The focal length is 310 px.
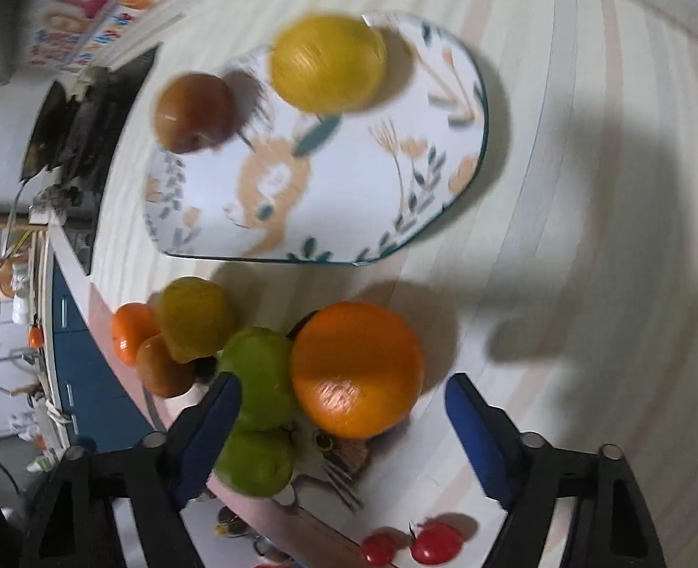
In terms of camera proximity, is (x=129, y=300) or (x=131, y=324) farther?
(x=129, y=300)

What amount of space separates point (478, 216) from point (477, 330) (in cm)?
5.7

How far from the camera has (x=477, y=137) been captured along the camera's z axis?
0.12 m

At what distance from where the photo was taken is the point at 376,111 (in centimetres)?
15.9

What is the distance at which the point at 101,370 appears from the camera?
1046 millimetres

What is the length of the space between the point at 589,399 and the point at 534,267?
76 millimetres

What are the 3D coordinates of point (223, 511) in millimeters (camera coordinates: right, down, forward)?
(-617, 1117, 1125)

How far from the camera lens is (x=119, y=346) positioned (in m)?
0.23

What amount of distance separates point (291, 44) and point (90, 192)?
1.669 feet

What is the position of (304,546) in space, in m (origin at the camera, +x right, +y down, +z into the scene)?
(-0.037, 0.225, 0.192)

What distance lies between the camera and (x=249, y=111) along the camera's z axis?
0.663 feet

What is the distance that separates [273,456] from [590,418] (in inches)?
7.22

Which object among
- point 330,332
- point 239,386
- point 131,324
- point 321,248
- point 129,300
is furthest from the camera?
point 129,300

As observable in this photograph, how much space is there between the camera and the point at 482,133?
114 mm

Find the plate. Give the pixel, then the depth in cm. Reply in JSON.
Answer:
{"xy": [361, 196], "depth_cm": 16.3}

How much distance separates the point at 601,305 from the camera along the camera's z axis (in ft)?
0.38

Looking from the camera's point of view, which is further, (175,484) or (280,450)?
(280,450)

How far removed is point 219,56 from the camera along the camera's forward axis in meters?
0.24

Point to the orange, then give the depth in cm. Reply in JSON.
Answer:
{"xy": [357, 370], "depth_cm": 12.2}
